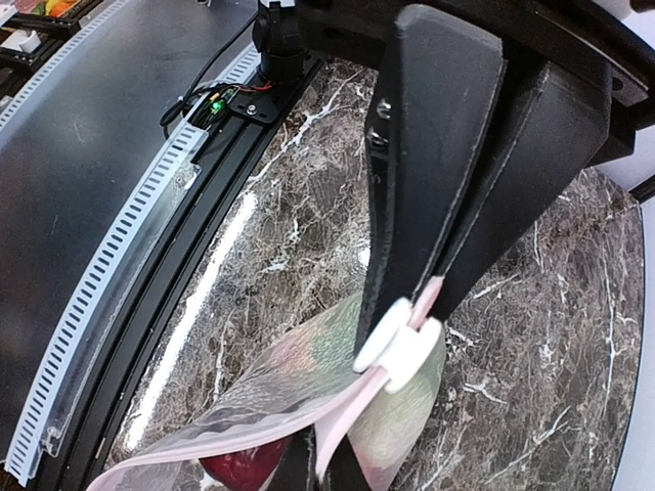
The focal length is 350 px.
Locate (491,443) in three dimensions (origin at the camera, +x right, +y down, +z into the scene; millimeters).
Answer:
(213, 242, 348)

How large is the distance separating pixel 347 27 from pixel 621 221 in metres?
0.721

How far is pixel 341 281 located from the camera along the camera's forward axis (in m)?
0.396

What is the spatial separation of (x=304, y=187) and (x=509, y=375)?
0.355 metres

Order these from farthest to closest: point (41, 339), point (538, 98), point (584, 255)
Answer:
point (584, 255) > point (41, 339) > point (538, 98)

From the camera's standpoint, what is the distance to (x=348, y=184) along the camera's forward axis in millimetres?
440

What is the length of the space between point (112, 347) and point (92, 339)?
0.088 ft

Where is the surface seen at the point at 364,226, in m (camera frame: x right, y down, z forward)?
(0.057, -0.024, 0.423)

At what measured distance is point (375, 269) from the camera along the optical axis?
3.53 inches

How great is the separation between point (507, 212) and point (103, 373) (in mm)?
415

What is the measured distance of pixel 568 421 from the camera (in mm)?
363

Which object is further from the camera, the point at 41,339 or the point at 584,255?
the point at 584,255

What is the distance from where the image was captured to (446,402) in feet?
1.185

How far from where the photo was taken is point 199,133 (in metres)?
0.438

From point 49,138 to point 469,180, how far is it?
0.581 m

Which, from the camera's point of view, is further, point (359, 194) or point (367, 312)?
point (359, 194)

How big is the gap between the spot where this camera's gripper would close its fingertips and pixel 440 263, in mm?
60

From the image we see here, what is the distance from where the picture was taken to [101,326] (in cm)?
34.0

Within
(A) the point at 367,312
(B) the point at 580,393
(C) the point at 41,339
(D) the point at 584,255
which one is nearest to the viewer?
(A) the point at 367,312

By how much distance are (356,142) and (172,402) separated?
0.397m

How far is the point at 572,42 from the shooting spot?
4.7 cm

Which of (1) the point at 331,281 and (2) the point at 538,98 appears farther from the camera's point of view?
(1) the point at 331,281

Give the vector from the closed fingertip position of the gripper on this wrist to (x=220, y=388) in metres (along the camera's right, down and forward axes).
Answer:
(-0.103, 0.098, 0.246)

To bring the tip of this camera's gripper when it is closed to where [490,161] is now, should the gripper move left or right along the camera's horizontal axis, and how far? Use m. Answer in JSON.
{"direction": "right", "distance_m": 0.034}

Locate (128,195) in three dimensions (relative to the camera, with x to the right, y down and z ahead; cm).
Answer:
(-23.9, -6.3, 39.6)

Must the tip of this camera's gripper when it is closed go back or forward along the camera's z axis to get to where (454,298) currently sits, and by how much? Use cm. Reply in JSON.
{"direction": "back", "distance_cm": 2.5}

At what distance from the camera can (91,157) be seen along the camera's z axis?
40.8 cm
